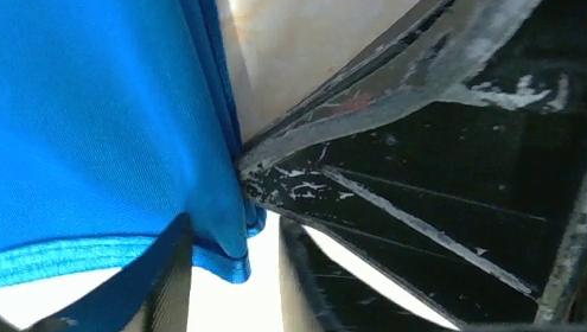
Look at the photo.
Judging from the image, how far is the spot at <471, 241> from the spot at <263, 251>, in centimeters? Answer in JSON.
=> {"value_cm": 8.3}
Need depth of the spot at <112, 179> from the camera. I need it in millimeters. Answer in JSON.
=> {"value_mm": 140}
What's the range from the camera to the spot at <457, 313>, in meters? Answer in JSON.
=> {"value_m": 0.110}
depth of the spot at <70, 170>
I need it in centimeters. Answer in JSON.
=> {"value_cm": 13.8}
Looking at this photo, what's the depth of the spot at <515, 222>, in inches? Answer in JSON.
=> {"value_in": 3.7}
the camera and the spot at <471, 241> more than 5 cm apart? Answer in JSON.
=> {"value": true}
